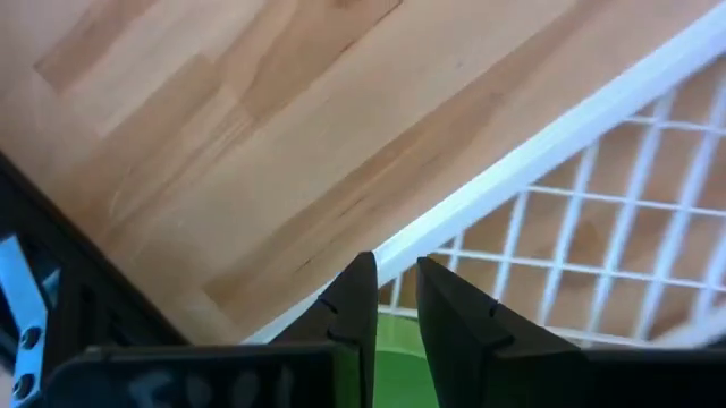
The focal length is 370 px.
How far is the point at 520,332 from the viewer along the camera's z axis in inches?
2.50

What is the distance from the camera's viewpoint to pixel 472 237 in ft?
0.58

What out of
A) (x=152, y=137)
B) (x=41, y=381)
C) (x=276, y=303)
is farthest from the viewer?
(x=276, y=303)

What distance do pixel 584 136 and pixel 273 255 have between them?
159 mm

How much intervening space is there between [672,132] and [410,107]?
0.12 meters

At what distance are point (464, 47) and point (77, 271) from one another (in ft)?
0.71

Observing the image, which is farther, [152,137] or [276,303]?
[276,303]

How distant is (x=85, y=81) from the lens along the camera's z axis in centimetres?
17.4

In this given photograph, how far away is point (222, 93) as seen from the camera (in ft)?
0.57

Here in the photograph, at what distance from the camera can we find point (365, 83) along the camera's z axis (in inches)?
6.65

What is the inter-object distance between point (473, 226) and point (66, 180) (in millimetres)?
207

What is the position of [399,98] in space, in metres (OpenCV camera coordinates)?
(0.016, -0.051, 0.170)

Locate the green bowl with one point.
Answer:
(396,354)

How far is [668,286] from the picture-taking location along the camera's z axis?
0.18 metres

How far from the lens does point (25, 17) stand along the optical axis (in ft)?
0.55

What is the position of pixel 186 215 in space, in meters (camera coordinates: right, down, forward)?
(-0.093, 0.004, 0.190)

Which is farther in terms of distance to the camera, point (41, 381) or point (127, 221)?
point (127, 221)

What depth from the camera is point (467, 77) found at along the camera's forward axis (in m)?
0.17
